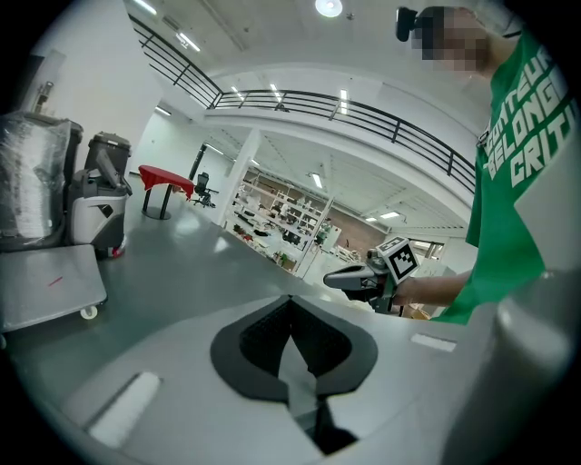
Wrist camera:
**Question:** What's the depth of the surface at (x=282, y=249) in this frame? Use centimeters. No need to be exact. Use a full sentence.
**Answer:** The surface at (x=282, y=249) sits 265 cm from the camera.

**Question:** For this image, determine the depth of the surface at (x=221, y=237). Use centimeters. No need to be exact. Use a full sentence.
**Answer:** The camera is separated from the surface at (x=221, y=237) by 253 cm.

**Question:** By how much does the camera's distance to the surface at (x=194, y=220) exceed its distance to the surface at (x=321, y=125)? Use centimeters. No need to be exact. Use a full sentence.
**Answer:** Along the optical axis, the surface at (x=194, y=220) is offset behind the surface at (x=321, y=125) by 56 cm.

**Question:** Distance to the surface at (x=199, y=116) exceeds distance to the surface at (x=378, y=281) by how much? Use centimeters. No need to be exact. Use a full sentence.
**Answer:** Seen from the camera, the surface at (x=199, y=116) lies further off than the surface at (x=378, y=281) by about 272 cm.

